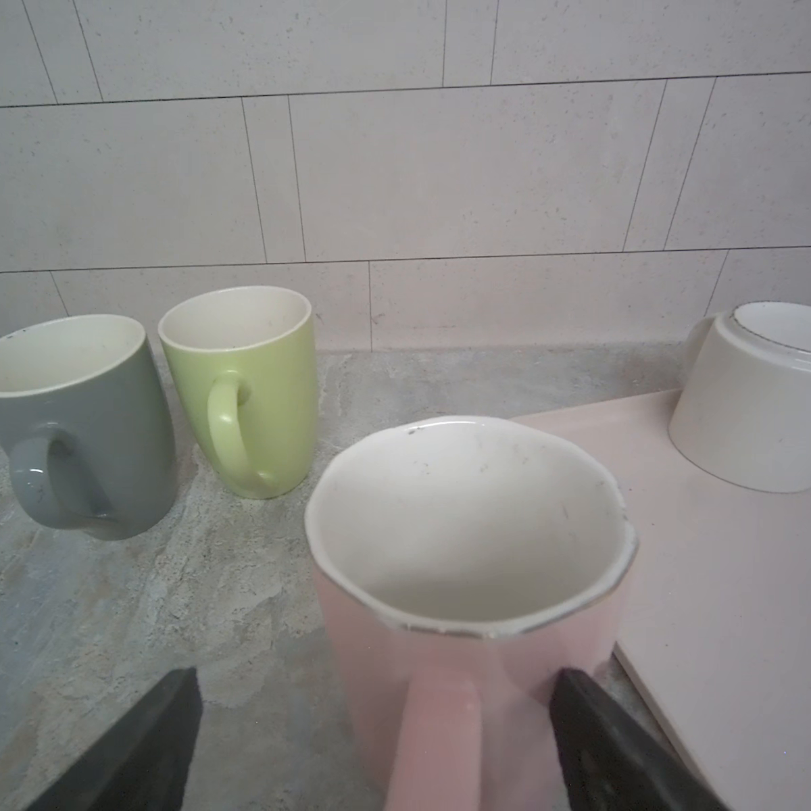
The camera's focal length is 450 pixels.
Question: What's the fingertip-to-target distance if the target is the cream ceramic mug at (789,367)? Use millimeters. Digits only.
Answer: 272

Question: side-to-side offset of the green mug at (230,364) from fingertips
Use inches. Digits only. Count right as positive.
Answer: -2.7

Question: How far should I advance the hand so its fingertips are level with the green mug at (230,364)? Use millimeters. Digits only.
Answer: 141

